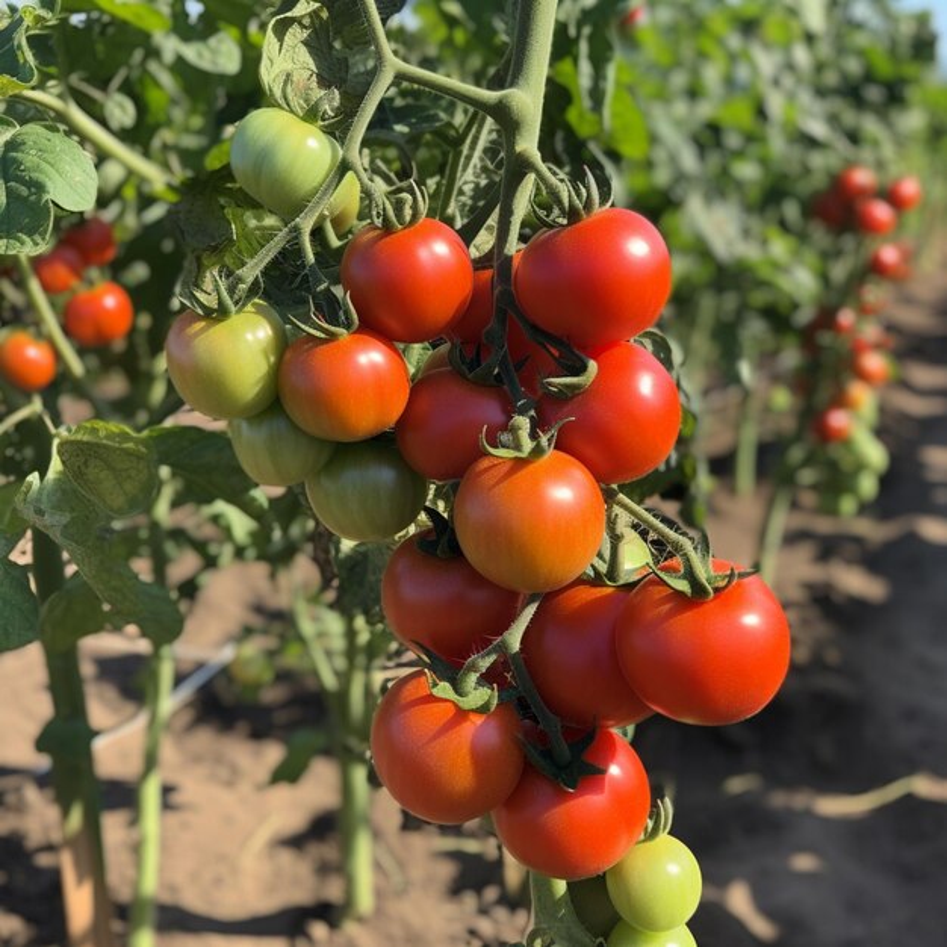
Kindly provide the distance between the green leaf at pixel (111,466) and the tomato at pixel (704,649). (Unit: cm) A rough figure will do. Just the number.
28
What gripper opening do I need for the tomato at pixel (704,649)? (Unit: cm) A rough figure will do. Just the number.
6
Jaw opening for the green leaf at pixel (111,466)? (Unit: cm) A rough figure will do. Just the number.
4
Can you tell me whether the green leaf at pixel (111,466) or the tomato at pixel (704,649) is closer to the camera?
tomato
